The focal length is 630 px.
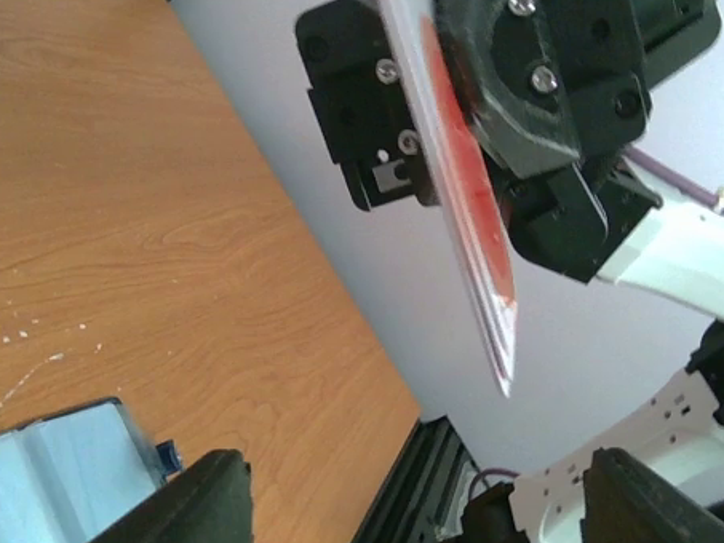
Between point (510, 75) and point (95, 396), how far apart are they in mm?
363

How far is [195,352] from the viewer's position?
52.9cm

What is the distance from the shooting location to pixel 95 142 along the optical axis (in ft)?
1.84

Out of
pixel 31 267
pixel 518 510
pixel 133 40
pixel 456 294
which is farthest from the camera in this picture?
pixel 456 294

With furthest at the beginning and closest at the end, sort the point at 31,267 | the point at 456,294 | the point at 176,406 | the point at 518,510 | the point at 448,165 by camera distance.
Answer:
the point at 456,294
the point at 518,510
the point at 176,406
the point at 31,267
the point at 448,165

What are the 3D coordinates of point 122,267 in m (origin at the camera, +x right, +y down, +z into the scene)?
(-0.189, -0.003, 0.509)

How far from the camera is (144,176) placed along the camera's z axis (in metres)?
0.60

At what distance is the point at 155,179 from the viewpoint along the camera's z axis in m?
0.61

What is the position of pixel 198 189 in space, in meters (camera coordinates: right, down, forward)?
(-0.169, -0.086, 0.664)

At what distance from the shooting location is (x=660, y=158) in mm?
744

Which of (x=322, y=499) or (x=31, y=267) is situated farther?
(x=322, y=499)

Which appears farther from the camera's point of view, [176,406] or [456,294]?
[456,294]

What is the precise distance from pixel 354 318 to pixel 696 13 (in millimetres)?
620

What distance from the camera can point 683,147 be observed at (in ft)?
2.41

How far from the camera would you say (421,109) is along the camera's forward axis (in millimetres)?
91

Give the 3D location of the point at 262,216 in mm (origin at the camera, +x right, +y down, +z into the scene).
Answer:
(-116, -66, 753)

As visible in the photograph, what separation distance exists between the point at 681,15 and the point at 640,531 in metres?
0.23

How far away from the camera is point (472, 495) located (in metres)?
0.82

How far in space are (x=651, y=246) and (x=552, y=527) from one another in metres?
0.28

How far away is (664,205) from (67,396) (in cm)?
36.9

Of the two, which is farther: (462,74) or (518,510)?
(518,510)

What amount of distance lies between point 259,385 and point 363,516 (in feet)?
0.54

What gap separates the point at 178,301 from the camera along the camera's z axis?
0.54 m
